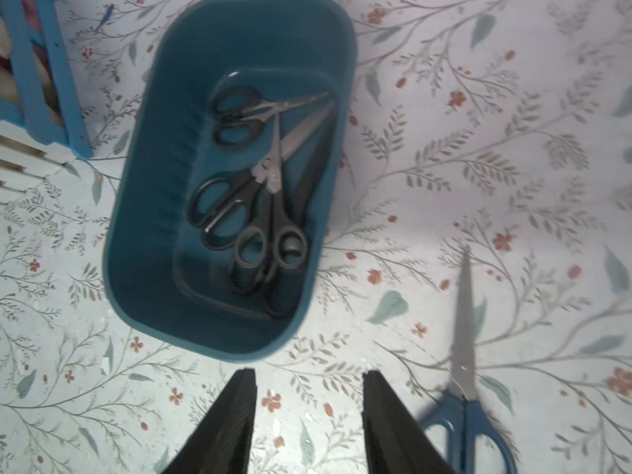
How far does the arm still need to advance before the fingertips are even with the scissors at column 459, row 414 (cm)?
Around 5.3cm
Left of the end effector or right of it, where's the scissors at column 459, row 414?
Right
